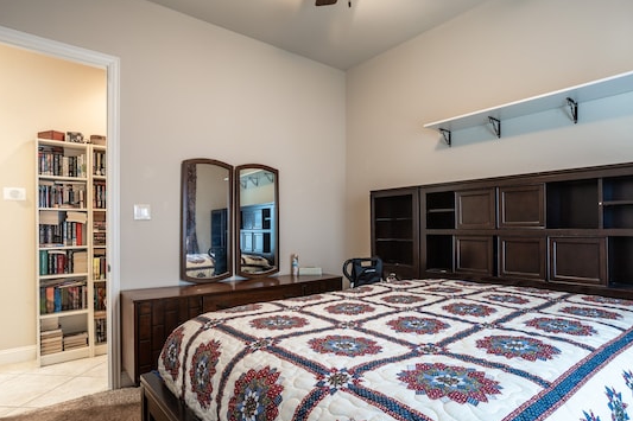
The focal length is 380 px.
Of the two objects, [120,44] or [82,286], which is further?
[82,286]

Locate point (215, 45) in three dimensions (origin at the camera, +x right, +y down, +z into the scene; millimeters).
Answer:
(-909, -1488, 3504)

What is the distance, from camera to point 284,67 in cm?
396

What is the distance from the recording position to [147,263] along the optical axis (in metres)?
3.05

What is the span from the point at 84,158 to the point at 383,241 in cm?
297

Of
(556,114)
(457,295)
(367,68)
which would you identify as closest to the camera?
(457,295)

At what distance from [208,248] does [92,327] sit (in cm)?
142

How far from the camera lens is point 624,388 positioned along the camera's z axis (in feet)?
3.33

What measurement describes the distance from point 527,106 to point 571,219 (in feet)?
2.83

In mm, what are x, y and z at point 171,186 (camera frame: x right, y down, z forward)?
(-1208, -193, 3200)

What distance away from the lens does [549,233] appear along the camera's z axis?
7.83 ft

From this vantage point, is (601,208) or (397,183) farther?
(397,183)

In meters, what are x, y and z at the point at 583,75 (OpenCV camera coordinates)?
(1.83, -0.92, 2.54)

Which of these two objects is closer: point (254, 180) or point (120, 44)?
point (120, 44)

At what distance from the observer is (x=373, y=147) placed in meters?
4.09

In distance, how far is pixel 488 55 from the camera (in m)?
3.09

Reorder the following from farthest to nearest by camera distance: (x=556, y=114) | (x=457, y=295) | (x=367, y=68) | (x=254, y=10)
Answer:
(x=367, y=68), (x=254, y=10), (x=556, y=114), (x=457, y=295)

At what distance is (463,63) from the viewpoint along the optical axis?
3269 mm

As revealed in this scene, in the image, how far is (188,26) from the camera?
335 cm

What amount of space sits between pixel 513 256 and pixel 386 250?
1283 millimetres

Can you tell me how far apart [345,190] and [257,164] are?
117 cm

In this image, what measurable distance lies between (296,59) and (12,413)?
12.3ft

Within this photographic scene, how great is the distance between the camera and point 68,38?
2799 millimetres
